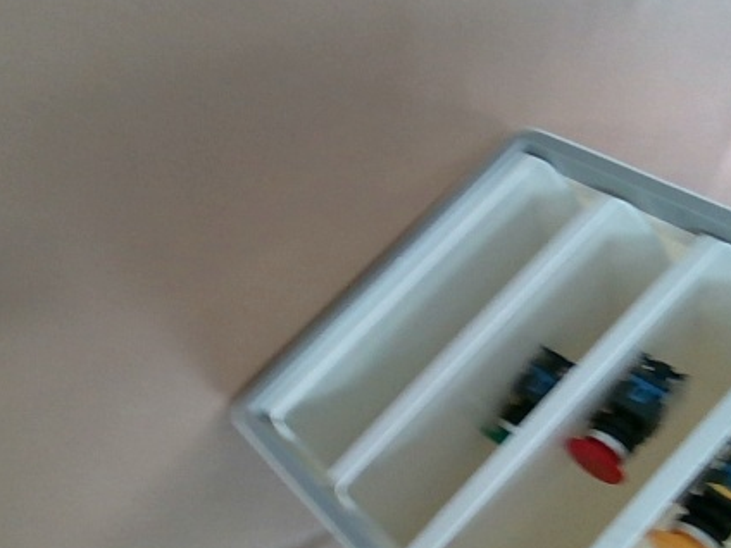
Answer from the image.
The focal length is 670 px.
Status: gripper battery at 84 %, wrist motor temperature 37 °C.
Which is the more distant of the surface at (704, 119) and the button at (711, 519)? The surface at (704, 119).
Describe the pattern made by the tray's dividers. Parallel white strips forming long channels
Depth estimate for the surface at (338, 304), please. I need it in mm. ~442 mm.
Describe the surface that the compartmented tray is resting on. A plain, pinkish-beige surface
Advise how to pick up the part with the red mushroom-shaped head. Grip its dark body from above
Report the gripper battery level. 84 %
